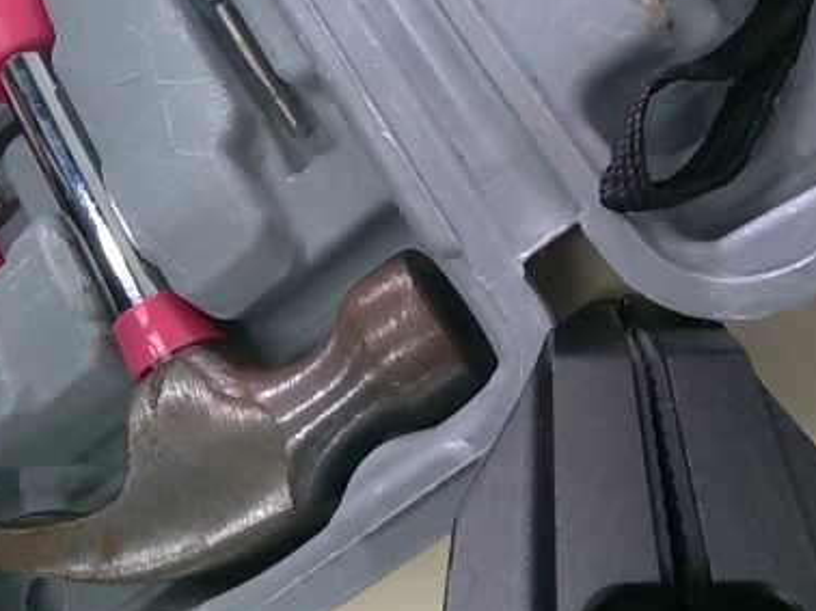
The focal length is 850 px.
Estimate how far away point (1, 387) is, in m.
0.11
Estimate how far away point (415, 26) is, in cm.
10.0
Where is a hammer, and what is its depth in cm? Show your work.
Location: (255, 447)
Edges: (154, 367), (283, 540)
Apparent span = √((283 − 154)² + (540 − 367)²) = 216 px
Actual span ≈ 2.7 cm
Distance = focal length × actual span / apparent span = 850 × 2.7 / 216 = 10.6 cm
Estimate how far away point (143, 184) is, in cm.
11.2
